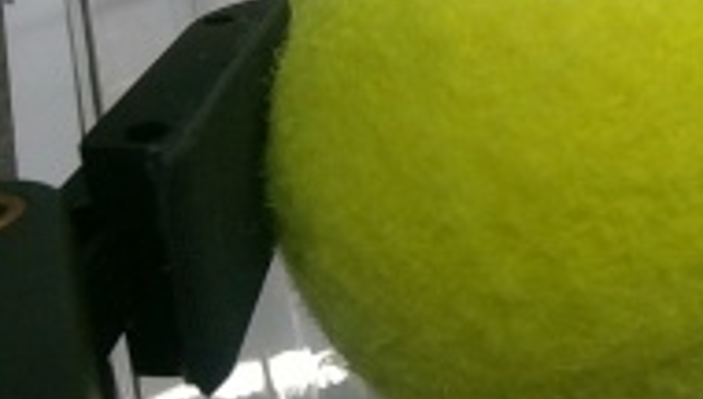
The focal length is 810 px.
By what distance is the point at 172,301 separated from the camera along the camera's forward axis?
0.085 metres

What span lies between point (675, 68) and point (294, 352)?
138 mm

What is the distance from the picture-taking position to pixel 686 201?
0.227ft

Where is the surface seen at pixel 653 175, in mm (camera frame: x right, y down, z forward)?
(27, -2, 69)

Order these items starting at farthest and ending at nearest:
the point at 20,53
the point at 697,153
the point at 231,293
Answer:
the point at 20,53
the point at 231,293
the point at 697,153

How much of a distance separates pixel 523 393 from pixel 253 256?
3.5 cm

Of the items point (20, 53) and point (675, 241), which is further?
point (20, 53)

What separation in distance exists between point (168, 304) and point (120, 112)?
20 millimetres

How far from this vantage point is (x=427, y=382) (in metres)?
0.083

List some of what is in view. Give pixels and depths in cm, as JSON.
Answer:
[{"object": "yellow-green tennis ball", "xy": [579, 149], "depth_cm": 7.0}]

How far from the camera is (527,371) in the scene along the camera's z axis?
0.076 m

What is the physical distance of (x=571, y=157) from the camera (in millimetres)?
70

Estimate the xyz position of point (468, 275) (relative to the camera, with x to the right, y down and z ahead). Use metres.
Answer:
(0.011, 0.007, 0.076)

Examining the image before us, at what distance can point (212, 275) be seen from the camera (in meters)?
0.087

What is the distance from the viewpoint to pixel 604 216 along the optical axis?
0.070 meters

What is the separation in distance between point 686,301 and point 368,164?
33 millimetres

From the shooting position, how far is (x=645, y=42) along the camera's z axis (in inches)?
2.71

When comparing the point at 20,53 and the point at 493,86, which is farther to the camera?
the point at 20,53
